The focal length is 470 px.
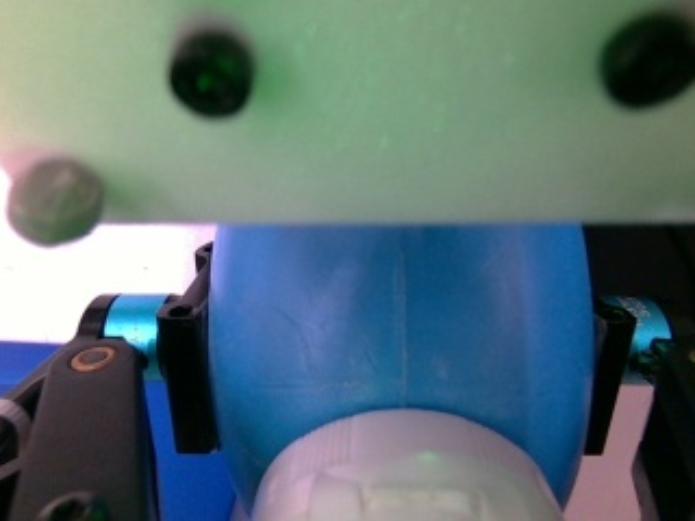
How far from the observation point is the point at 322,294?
0.221 ft

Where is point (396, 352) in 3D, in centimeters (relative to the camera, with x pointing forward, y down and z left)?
(6.6, 1.3, -0.7)

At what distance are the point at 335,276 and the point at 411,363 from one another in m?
0.016

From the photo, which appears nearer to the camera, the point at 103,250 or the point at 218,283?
the point at 218,283

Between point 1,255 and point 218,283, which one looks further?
point 1,255

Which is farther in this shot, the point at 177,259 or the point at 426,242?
the point at 177,259

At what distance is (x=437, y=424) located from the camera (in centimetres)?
6.2

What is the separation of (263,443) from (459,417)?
2.8 cm

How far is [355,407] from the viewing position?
0.213 feet

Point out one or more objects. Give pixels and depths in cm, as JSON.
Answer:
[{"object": "bottle", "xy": [398, 326], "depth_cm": 6.6}]

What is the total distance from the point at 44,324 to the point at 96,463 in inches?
11.53

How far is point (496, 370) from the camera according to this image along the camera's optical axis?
0.067 m

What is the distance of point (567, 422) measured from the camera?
71 millimetres

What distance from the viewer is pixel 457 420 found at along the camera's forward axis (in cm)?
6.4

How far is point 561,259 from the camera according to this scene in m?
0.072

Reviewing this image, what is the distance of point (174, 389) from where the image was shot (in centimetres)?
8.1

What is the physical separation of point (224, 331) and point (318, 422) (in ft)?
0.065

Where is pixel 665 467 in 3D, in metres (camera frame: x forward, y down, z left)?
(0.070, 0.030, -0.046)
